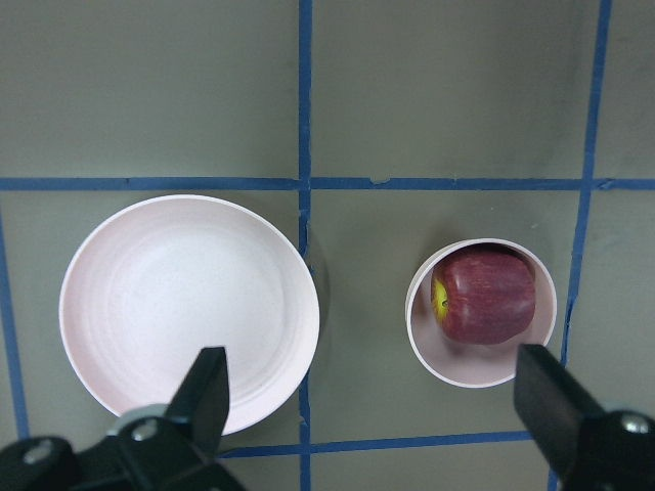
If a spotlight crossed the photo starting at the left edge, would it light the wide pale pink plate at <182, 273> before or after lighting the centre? before
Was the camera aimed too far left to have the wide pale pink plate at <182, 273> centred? no
